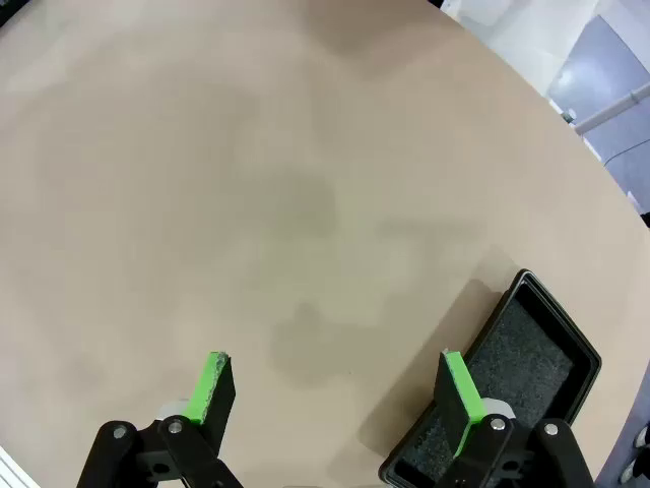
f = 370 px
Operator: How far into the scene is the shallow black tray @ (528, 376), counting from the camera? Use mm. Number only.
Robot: 258
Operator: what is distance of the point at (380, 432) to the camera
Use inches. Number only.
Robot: 9.7
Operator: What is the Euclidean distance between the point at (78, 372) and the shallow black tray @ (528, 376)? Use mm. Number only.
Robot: 352
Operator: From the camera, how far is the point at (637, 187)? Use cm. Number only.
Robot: 133.6
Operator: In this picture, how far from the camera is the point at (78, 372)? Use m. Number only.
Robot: 0.216
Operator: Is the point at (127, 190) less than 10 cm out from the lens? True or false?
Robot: False.
